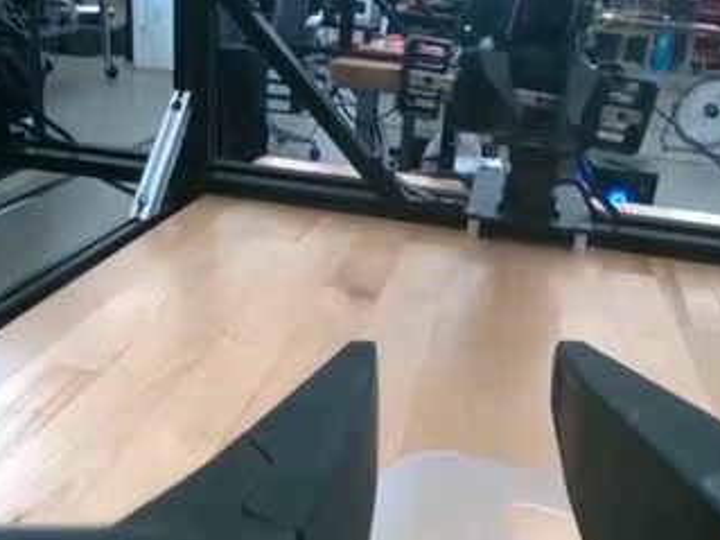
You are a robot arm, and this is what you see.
[INFO] point column 590, row 272/point column 89, row 30 closer to camera: Point column 590, row 272
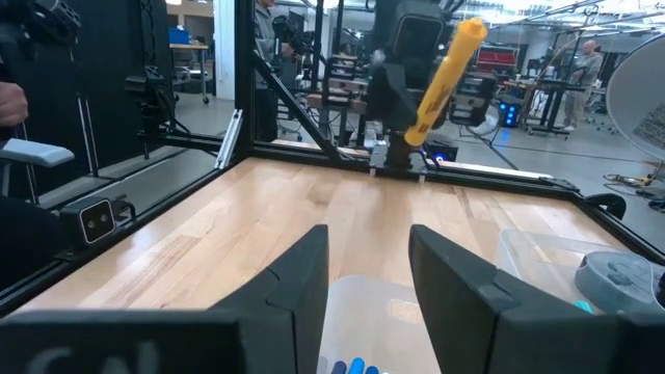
[INFO] point column 231, row 180/point column 560, row 243 closer to camera: Point column 560, row 243
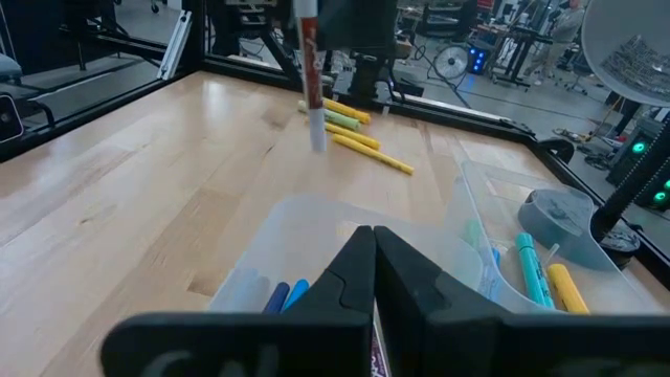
[INFO] point column 489, row 288/point column 144, row 89 closer to camera: Point column 489, row 288
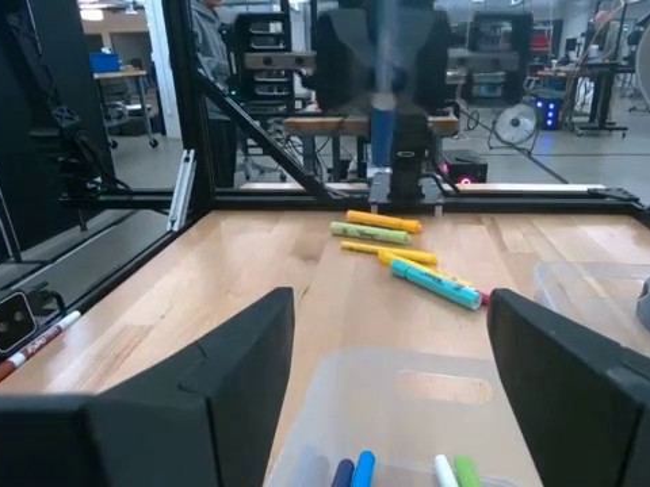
[INFO] point column 374, row 248/point column 29, row 165 closer to camera: Point column 374, row 248
